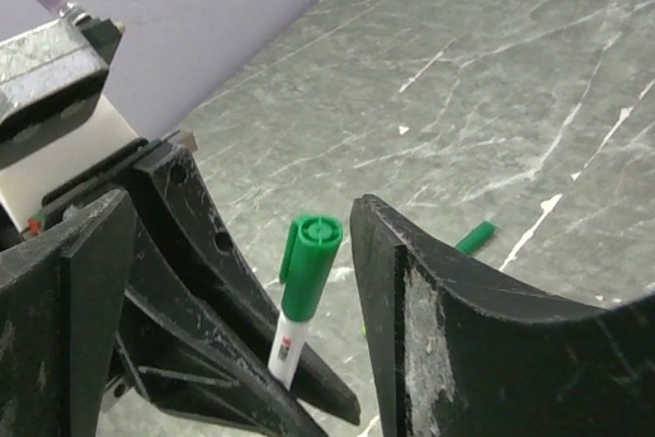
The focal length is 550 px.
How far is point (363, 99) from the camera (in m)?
0.673
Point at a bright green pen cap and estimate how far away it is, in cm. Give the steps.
Pixel: (315, 236)
Edges: (283, 258), (328, 274)
Span in the image = sqrt((328 - 283)^2 + (274 - 258)^2) = 48 px
Real span: about 1.3 cm
Depth = focal length * real span / span in the image = 550 * 1.3 / 48 = 14.9 cm
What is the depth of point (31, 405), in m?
0.086
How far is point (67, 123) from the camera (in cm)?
19.6
